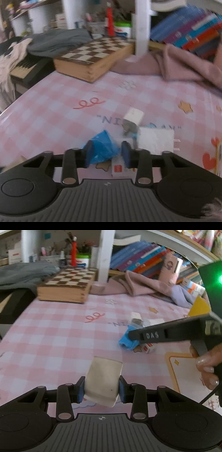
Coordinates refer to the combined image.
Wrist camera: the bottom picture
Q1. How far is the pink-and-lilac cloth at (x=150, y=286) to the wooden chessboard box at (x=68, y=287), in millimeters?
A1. 318 millimeters

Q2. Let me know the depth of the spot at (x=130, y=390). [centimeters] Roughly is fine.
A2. 10 centimeters

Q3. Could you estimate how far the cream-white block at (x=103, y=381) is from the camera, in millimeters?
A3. 128 millimeters

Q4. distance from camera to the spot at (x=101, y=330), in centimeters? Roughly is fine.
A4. 28 centimeters

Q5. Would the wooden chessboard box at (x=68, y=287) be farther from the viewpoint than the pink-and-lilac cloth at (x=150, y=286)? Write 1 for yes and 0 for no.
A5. 0

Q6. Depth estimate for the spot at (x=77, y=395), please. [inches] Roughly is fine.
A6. 4 inches

